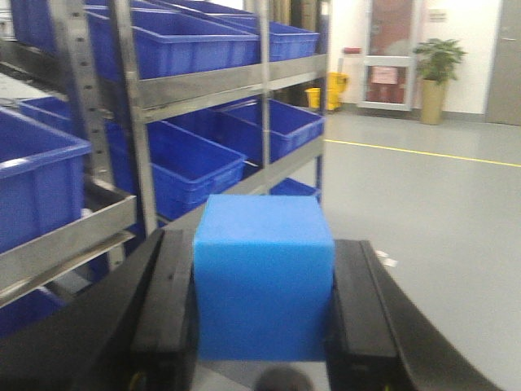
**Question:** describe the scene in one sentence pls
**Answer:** A dark gripper is holding a blue block in a storage area, with metal racks of blue bins on the left and an open grey floor leading to a potted plant and a doorway at the back.

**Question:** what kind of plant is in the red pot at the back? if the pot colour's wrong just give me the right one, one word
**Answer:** Yellowish

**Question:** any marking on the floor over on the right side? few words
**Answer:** a thin yellow line

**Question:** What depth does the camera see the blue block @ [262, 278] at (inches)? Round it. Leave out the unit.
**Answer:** 4

